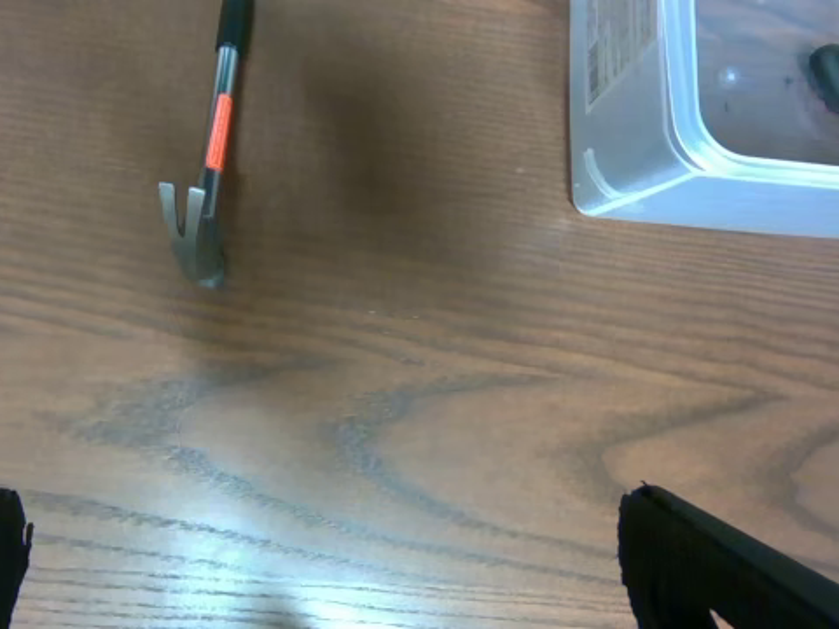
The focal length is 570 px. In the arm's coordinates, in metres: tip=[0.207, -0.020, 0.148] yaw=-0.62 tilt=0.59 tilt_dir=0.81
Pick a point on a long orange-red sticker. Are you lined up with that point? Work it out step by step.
Long orange-red sticker: pixel (221, 130)
Spot straight below the gripper: (302, 436)
Offset right in the image ≈ -0.037 m
Offset up in the image ≈ 0.127 m
Image right, in the arm's axes = (cos(yaw), sin(yaw)) = (cos(-0.62), sin(-0.62)) = (0.814, -0.581)
Image up, in the arm's axes = (-sin(yaw), cos(yaw)) = (0.581, 0.814)
Move = offset right × image right + offset up × image up = -0.037 × (0.814, -0.581) + 0.127 × (0.581, 0.814) = (0.044, 0.125) m
Goal = tip + move = (0.207, -0.020) + (0.044, 0.125) = (0.251, 0.105) m
Distance to move = √(0.044² + 0.125²) = 0.133 m
Lined up (within 0.02 m)? 0.133 ≥ 0.02, so no
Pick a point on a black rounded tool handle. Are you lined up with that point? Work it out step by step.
Black rounded tool handle: pixel (233, 27)
Spot straight below the gripper: (302, 436)
Offset right in the image ≈ -0.036 m
Offset up in the image ≈ 0.182 m
Image right, in the arm's axes = (cos(yaw), sin(yaw)) = (cos(-0.62), sin(-0.62)) = (0.814, -0.581)
Image up, in the arm's axes = (-sin(yaw), cos(yaw)) = (0.581, 0.814)
Move = offset right × image right + offset up × image up = -0.036 × (0.814, -0.581) + 0.182 × (0.581, 0.814) = (0.076, 0.169) m
Goal = tip + move = (0.207, -0.020) + (0.076, 0.169) = (0.283, 0.149) m
Distance to move = √(0.076² + 0.169²) = 0.185 m
Lined up (within 0.02 m)? 0.185 ≥ 0.02, so no
